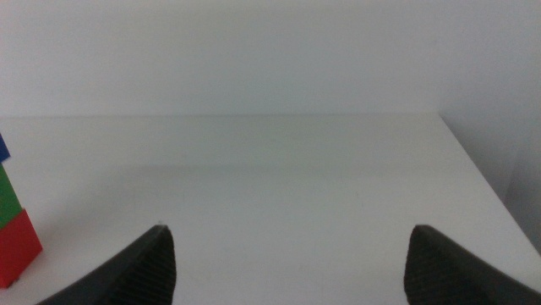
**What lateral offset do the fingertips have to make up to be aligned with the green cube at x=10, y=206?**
23.8 cm to the left.

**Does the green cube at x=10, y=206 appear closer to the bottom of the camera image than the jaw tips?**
No.

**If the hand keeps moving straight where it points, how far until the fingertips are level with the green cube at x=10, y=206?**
20.1 cm.

